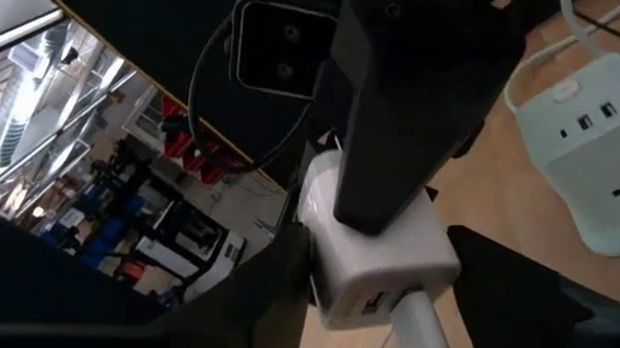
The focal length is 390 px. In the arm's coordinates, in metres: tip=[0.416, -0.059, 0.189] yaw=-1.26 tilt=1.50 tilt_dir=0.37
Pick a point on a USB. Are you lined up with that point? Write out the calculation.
USB: pixel (425, 341)
Spot straight below the gripper: (375, 241)
Offset right in the picture ~ 0.001 m
Offset up in the picture ~ -0.026 m
Picture right, in the arm's axes = (cos(yaw), sin(yaw)) = (cos(-1.26), sin(-1.26)) = (0.306, -0.952)
Picture up, in the arm's axes = (-sin(yaw), cos(yaw)) = (0.952, 0.306)
Move = offset right * picture right + offset up * picture up = 0.001 * (0.306, -0.952) + (-0.026) * (0.952, 0.306) = (-0.024, -0.009) m
Target = tip + move = (0.416, -0.059) + (-0.024, -0.009) = (0.392, -0.068) m
Length of the move = sqrt((-0.024)**2 + (-0.009)**2) = 0.026 m
Lined up (within 0.02 m)? 0.026 >= 0.02, so no
